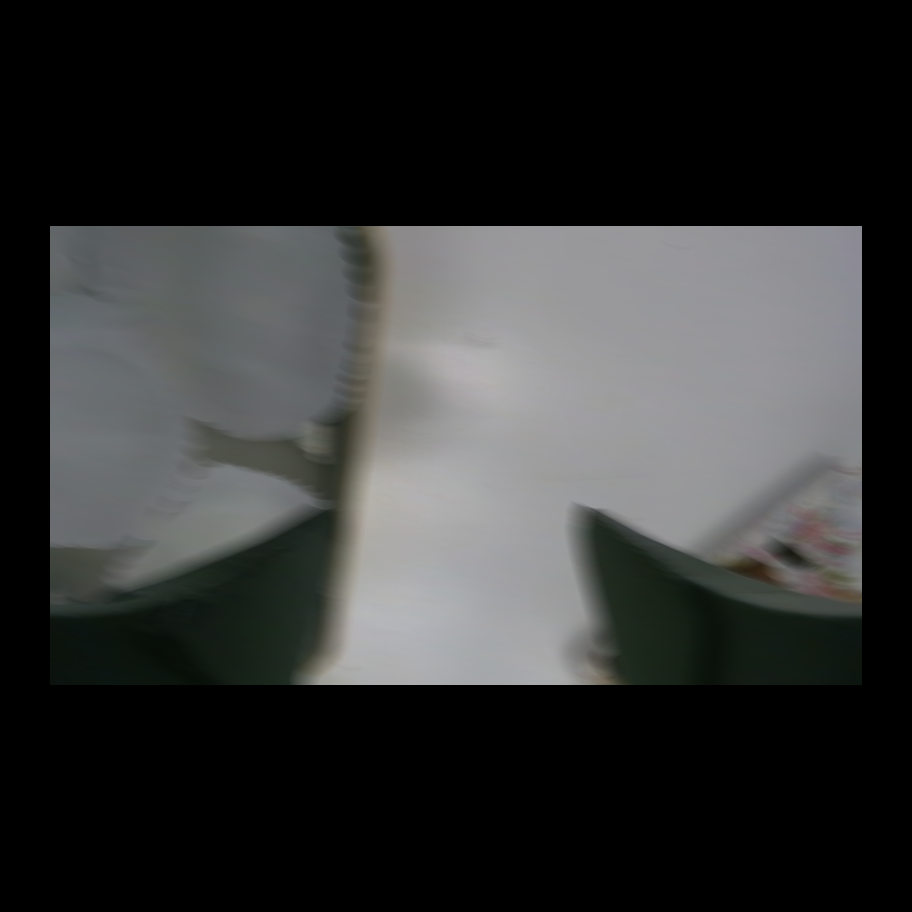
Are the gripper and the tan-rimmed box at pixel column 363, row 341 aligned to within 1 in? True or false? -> False.
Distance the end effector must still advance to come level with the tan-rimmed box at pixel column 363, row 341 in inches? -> The tan-rimmed box at pixel column 363, row 341: 3 in.
